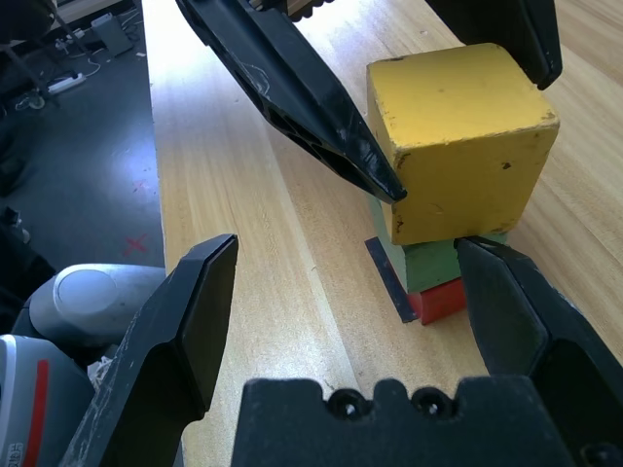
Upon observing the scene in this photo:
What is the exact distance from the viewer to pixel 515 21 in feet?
0.37

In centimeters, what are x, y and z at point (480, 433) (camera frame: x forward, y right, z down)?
(5.3, 2.5, 2.9)

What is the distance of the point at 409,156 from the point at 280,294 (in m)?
0.14

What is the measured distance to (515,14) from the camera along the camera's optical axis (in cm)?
11.1

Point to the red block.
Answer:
[444,300]

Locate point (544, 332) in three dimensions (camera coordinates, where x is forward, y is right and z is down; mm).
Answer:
(77, 49, 20)

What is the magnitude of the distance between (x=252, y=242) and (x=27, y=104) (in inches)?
103.76

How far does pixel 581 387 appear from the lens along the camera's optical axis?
0.236 ft

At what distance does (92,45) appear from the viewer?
2.40 m

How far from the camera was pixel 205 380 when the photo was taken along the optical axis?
0.10 m

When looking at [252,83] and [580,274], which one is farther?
[580,274]

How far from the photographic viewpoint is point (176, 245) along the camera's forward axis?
257mm

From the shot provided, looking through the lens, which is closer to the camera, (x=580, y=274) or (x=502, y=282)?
(x=502, y=282)

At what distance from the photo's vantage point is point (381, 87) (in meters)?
0.11

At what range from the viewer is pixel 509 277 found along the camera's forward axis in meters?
0.09

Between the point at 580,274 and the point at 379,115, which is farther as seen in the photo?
the point at 580,274

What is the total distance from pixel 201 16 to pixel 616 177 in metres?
0.23

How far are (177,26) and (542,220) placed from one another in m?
0.44
